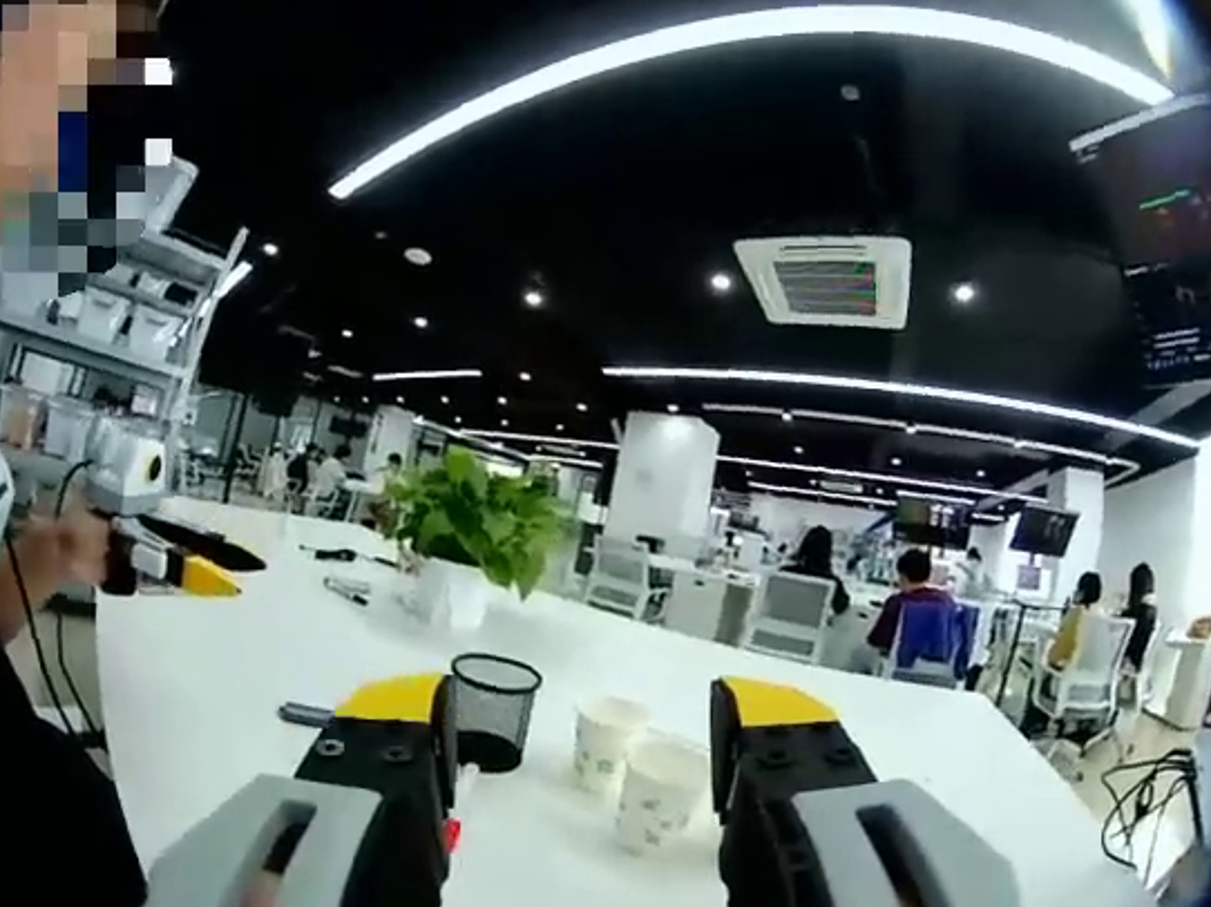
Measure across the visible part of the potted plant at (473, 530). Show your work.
Real size ≈ 30.0 cm
Endpoints: (417, 564), (549, 485)
Size in the image = √((549 - 417)² + (564 - 485)²) = 154 px
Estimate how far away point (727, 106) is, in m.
1.590
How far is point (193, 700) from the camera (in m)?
0.308
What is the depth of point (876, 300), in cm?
219.5
